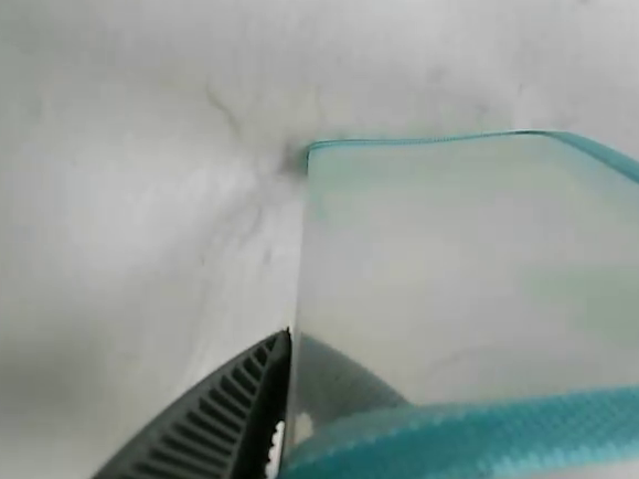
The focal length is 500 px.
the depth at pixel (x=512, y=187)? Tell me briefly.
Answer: The z-distance from the camera to pixel (x=512, y=187) is 20.1 cm.
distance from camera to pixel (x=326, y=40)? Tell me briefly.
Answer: In camera coordinates, pixel (x=326, y=40) has a depth of 25.4 cm.
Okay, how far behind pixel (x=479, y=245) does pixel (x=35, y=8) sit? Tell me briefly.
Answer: The depth gap between pixel (x=479, y=245) and the farther pixel (x=35, y=8) is 5.2 cm.
